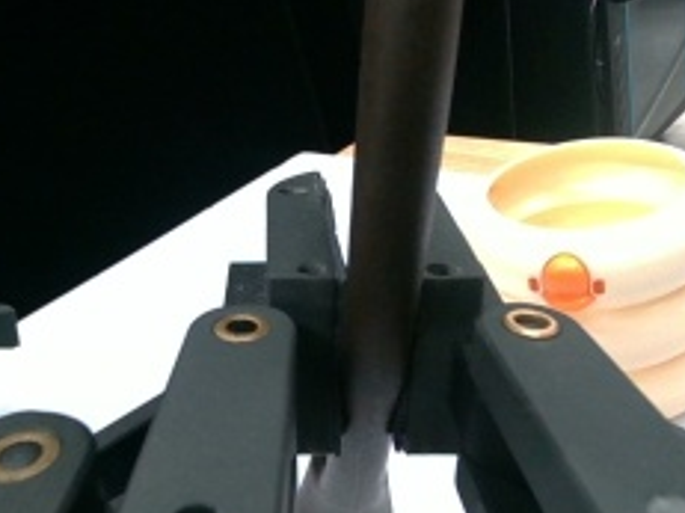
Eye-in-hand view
Input: Which one is more in the foreground, point column 327, row 25 or the handle @ column 401, row 140?
Output: handle @ column 401, row 140
Input: Please identify which of point column 57, row 54 and point column 493, row 28 is nearest the camera.
Output: point column 57, row 54
Input: What is the direct line distance between point column 621, row 13 and point column 493, row 28 in metres? Number only.
Output: 0.34
Input: At what distance from the camera does point column 621, row 13 appear in metres? Number only.
Output: 1.47
Input: distance from camera to point column 72, row 66 in metres? Number only.
Output: 1.12
Input: How far away does point column 158, row 102 sit from the point where this was shot in metres? Number only.
Output: 1.24
